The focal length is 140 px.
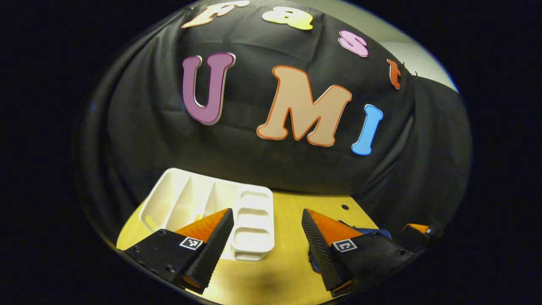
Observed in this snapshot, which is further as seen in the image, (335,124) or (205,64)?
(335,124)

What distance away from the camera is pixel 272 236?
0.26m

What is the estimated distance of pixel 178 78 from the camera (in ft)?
1.16

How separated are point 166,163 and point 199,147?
0.24 meters

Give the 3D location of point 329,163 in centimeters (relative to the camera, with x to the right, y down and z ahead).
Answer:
(26.8, 5.7, 58.0)

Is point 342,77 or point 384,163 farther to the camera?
point 384,163

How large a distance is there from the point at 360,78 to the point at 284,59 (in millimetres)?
354

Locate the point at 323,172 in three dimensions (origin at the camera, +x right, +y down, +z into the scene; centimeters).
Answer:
(24.7, 10.6, 59.9)

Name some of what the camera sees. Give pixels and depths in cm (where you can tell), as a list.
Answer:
- blue bag (384, 233)
- bookshelf (221, 195): 39.3 cm

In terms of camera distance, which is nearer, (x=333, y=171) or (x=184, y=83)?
(x=184, y=83)

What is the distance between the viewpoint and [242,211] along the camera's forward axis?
0.31 meters

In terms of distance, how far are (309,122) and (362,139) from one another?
1.017 ft

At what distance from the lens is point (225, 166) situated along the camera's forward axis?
1.820 ft

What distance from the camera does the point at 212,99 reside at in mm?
399

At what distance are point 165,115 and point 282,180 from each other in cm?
61.8

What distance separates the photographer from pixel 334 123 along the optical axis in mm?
487

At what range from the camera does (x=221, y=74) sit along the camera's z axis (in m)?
0.36

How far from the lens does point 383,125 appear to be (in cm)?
51.7
